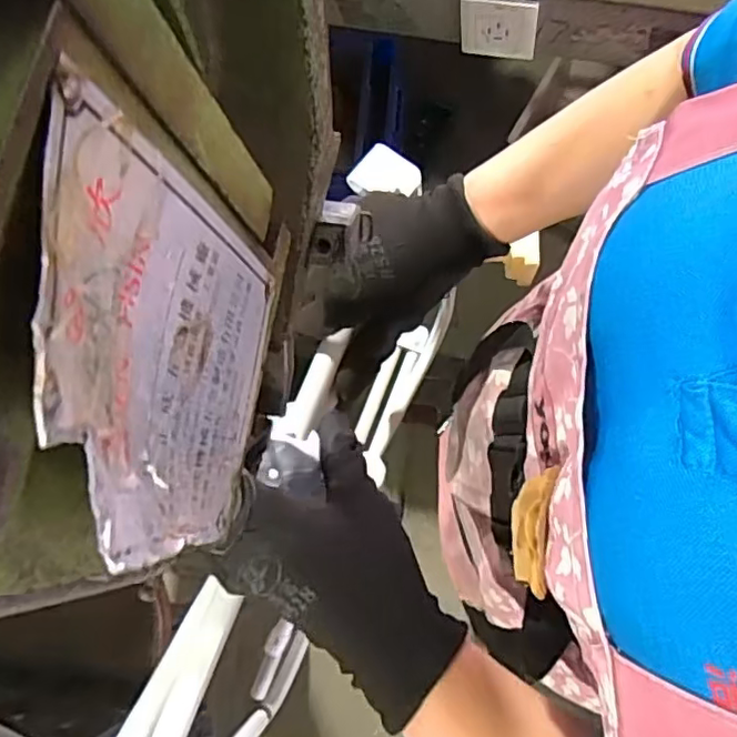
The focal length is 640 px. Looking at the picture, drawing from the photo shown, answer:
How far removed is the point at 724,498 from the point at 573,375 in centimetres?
9.2

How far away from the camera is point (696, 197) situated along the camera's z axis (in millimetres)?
216

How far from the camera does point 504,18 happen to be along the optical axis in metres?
0.668

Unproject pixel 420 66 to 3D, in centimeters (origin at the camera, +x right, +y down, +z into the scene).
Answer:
(12.7, -72.3, 143.8)

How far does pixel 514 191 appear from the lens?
370 mm

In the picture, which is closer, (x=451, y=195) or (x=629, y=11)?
(x=451, y=195)

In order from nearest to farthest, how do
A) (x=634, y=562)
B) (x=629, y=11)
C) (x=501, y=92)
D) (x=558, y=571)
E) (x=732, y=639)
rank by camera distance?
(x=732, y=639), (x=634, y=562), (x=558, y=571), (x=629, y=11), (x=501, y=92)

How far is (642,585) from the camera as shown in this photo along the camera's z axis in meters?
0.204

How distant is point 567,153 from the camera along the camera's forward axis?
0.365m

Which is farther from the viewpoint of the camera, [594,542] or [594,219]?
[594,219]

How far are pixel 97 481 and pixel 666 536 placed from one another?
6.58 inches

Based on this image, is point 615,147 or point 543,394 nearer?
point 543,394

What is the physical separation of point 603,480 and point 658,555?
30 mm

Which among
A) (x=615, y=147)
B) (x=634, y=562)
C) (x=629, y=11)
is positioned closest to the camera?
(x=634, y=562)

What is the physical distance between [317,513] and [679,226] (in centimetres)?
21.1

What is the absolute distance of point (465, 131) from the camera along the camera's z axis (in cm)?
164.1

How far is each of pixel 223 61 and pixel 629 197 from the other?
159 millimetres

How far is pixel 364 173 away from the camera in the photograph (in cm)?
42.8

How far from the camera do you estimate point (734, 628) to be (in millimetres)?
179

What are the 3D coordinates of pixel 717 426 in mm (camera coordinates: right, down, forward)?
(105, 17, 186)

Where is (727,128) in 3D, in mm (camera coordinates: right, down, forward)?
(131, -87, 210)

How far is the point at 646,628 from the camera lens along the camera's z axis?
0.201m

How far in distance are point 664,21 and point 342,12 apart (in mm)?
384
